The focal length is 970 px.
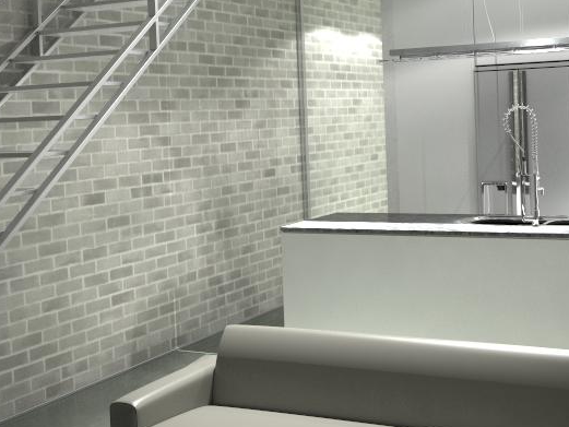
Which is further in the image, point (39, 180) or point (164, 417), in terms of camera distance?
point (39, 180)

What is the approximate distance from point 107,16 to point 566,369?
3.93 metres

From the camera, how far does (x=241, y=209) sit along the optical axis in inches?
318

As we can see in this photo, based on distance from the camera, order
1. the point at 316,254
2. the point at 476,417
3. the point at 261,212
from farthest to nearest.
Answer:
the point at 261,212, the point at 316,254, the point at 476,417

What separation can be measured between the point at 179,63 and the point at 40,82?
1.55 metres

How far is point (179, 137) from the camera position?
7.23m

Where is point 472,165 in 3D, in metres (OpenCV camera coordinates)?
(1.48, -0.38, 7.63)

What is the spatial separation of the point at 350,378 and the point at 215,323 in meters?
3.55

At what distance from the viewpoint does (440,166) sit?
775 cm

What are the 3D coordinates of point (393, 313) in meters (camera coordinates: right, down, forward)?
(0.67, 0.62, 6.02)

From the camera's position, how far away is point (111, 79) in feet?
21.3

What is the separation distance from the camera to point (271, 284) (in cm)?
855

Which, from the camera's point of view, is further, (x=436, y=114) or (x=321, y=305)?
(x=436, y=114)

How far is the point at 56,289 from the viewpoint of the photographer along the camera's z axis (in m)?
6.04

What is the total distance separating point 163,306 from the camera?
7.08 meters

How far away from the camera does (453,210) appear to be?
774cm

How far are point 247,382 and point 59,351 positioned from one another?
2001 millimetres

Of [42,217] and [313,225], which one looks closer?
[42,217]

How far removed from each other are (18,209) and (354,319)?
2.17 metres

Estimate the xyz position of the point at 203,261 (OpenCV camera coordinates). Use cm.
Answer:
(-63, 37, 755)

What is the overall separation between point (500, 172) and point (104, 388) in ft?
11.1

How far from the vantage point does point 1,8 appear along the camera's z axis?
556 centimetres

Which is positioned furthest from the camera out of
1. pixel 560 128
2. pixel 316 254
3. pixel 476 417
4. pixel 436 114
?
pixel 436 114
